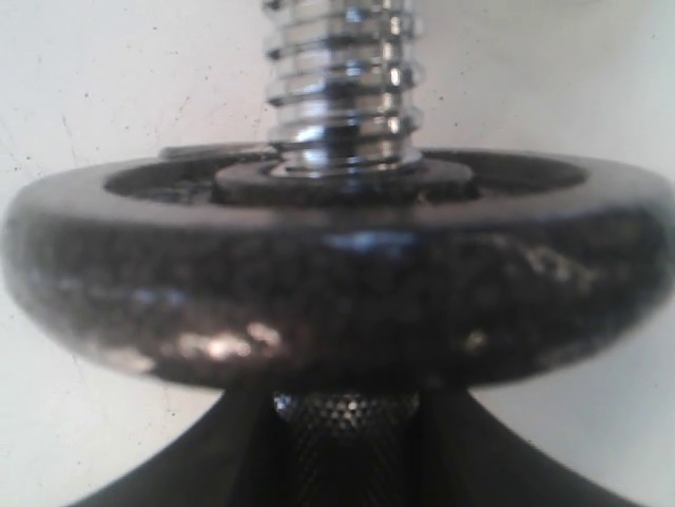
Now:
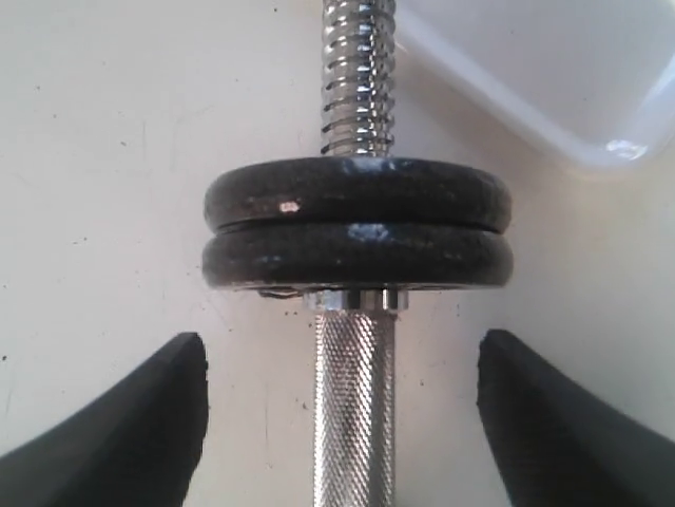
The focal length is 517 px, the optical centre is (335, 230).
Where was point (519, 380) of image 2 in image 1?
on the gripper
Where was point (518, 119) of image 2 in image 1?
out of view
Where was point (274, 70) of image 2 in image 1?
out of view
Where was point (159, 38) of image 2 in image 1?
out of view
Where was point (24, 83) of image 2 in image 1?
out of view
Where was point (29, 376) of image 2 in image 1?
out of view
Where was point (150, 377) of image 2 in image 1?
on the gripper
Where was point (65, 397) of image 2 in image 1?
out of view
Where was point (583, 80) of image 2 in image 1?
out of view
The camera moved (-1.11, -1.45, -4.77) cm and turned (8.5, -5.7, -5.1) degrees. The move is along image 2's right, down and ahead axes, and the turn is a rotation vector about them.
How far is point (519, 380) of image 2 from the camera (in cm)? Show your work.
In image 1: it moves with the camera, so can't triangulate
Depth: about 9.5 cm
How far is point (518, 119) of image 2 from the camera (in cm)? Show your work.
In image 1: out of view, so can't triangulate
Depth: about 22.3 cm
